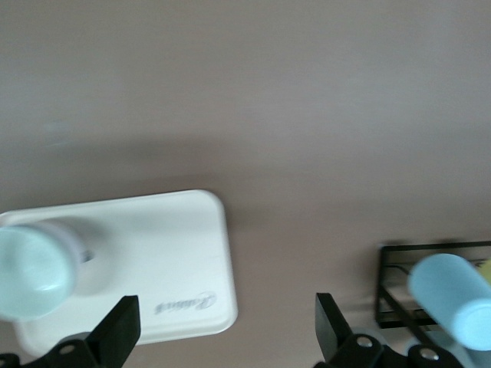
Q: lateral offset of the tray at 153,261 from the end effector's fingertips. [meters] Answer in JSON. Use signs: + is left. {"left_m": 0.124}
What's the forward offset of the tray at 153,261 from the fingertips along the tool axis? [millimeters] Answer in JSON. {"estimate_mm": 250}
